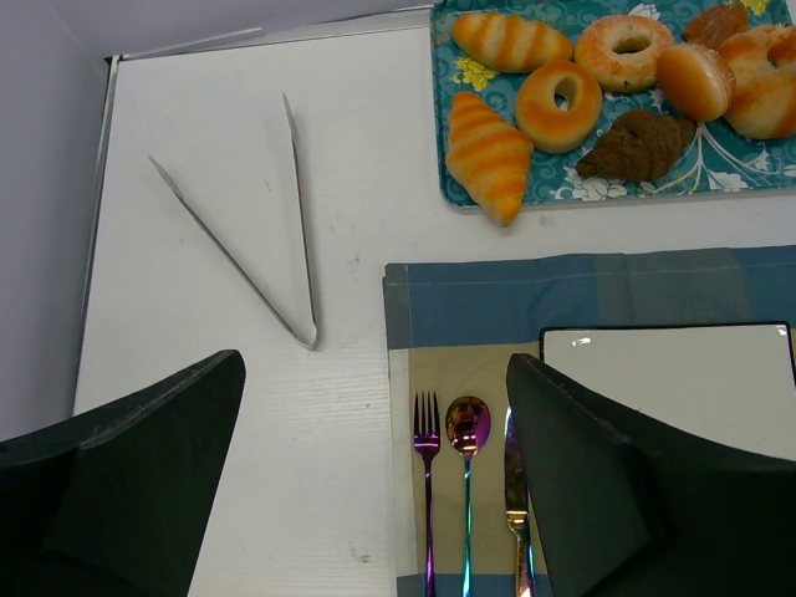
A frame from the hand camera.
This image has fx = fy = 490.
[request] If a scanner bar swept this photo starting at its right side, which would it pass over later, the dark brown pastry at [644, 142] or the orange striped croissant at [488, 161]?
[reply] the orange striped croissant
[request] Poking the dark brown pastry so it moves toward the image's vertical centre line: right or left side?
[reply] right
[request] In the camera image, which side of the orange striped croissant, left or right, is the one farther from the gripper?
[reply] right
